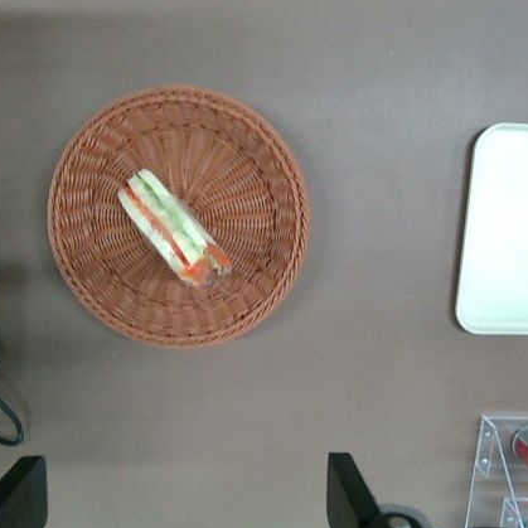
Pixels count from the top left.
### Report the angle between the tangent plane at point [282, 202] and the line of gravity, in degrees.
~37°

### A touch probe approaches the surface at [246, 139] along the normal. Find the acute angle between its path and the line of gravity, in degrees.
~54°

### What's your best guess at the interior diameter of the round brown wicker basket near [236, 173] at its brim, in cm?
~27.4 centimetres

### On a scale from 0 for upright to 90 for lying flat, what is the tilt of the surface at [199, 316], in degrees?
~48°

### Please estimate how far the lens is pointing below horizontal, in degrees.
~79°

